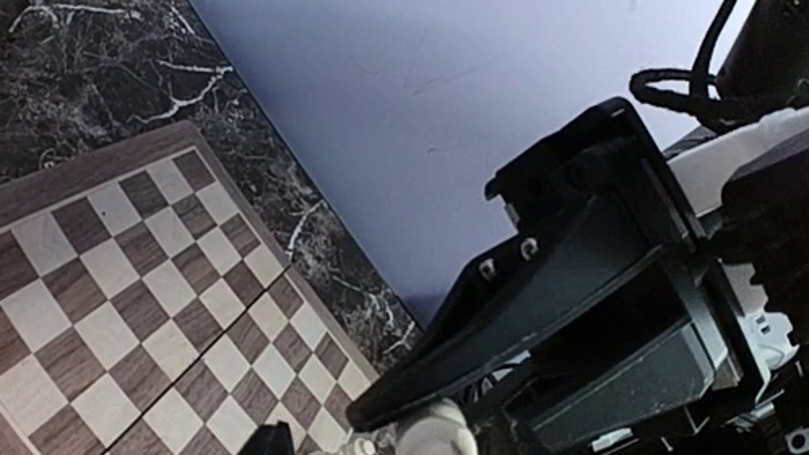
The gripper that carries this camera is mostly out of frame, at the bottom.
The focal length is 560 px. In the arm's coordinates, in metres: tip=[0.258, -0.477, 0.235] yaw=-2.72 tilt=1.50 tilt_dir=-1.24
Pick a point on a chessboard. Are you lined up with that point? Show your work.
Chessboard: at (98, 319)
Going straight down, the gripper lands: below the picture
Error right in the picture ~ -0.008 m
Error up in the picture ~ 0.129 m
Picture right, in the arm's axes = (cos(yaw), sin(yaw)) = (cos(-2.72), sin(-2.72)) = (-0.912, -0.409)
Picture up, in the arm's axes = (-sin(yaw), cos(yaw)) = (0.409, -0.912)
Move = error right * picture right + error up * picture up = -0.008 * (-0.912, -0.409) + 0.129 * (0.409, -0.912) = (0.060, -0.114) m
Target = tip + move = (0.258, -0.477) + (0.060, -0.114) = (0.318, -0.591) m
Distance to move = sqrt(0.060**2 + (-0.114)**2) = 0.129 m
Lined up (within 0.02 m)? 0.129 >= 0.02, so no
